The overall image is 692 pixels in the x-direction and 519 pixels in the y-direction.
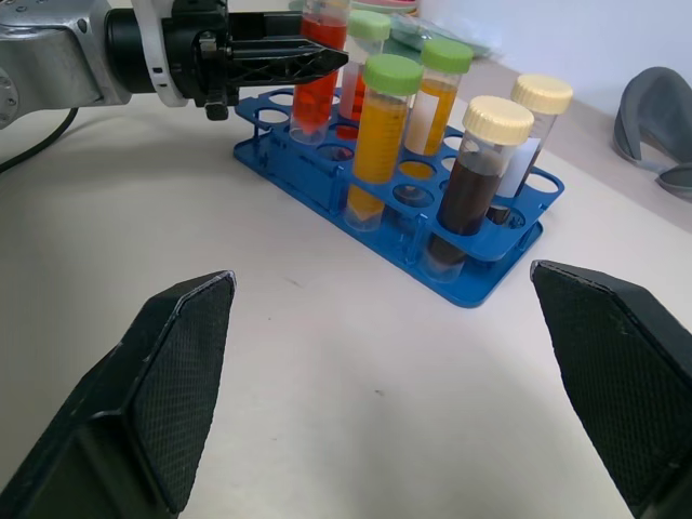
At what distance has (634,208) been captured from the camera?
0.410 m

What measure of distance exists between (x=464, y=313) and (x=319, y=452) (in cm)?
13.0

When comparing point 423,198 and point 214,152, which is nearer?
point 423,198

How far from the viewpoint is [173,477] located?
67 mm

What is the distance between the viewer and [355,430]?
0.204m

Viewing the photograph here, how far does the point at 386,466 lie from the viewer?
193 mm

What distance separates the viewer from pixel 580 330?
8.3 centimetres

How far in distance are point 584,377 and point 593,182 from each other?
0.429m

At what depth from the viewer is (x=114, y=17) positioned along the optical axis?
0.246m

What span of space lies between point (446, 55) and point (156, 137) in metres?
0.245

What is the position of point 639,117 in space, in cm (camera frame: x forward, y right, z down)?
(52.2, 36.4, -17.6)

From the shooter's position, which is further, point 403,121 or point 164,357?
point 403,121

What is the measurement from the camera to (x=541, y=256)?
1.083ft

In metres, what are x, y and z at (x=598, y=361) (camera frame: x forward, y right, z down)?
(0.077, 0.046, 0.018)

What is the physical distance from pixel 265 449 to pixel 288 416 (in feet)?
0.060

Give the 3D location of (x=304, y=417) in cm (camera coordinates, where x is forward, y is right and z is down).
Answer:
(20.5, -1.8, 7.5)

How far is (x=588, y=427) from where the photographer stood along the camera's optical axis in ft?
0.263

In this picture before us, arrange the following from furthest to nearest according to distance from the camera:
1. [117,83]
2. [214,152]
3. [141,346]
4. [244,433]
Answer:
[214,152] → [117,83] → [244,433] → [141,346]

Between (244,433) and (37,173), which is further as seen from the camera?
(37,173)

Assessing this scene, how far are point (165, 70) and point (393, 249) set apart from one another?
178 millimetres

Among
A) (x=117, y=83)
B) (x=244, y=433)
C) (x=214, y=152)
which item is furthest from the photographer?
(x=214, y=152)

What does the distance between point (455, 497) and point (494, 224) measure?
0.158 m

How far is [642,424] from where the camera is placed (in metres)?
0.066
